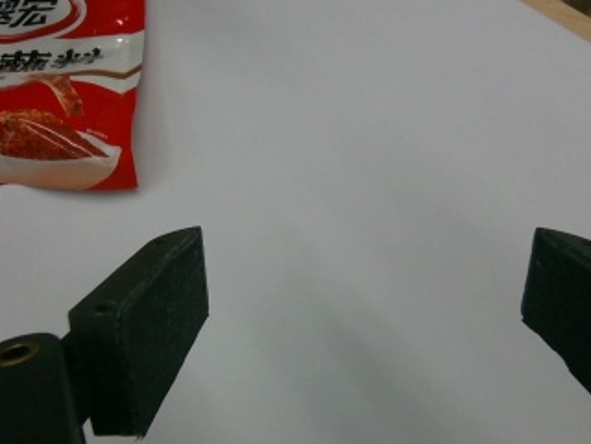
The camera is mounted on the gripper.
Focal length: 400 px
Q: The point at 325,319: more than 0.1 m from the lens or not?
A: yep
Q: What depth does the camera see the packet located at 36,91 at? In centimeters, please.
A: approximately 20.6 cm
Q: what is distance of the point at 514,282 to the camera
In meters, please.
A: approximately 0.186 m
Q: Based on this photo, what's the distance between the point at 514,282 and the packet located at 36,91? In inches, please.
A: approximately 9.9 in
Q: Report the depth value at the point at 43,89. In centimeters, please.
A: approximately 20.8 cm
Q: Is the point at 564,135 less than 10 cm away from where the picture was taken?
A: nope
